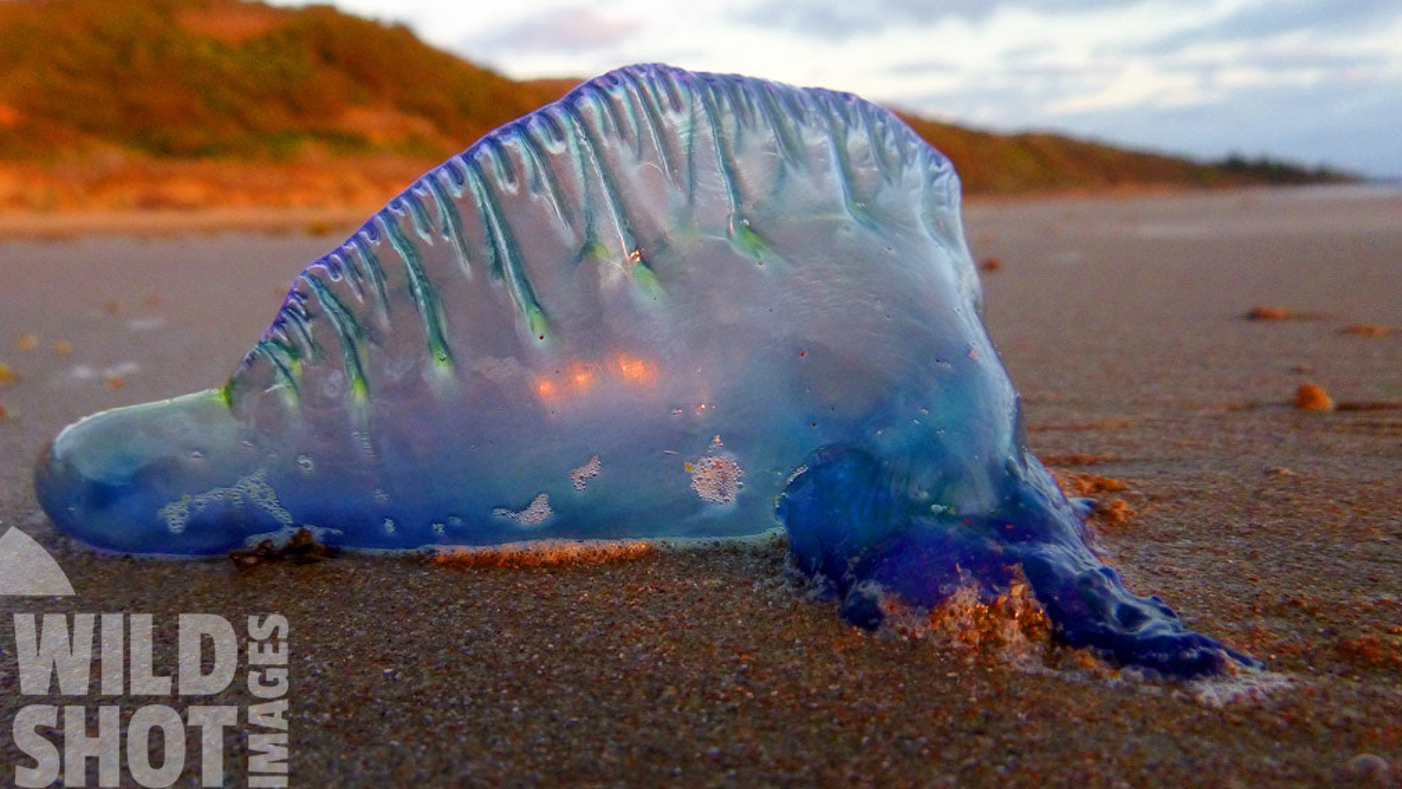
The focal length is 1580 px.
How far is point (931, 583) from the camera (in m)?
0.092
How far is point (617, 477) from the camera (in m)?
0.105
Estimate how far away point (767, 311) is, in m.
0.104
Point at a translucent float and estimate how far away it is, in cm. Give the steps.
Location: (637, 369)
Opposite edges: (75, 426), (1007, 379)
Size in pixels = √((1007 - 75)² + (426 - 379)²) = 933 px
Real size ≈ 6.2 cm
Distance from the camera = focal length · real size / size in pixels = 1580 · 6.2 / 933 = 10.5 cm
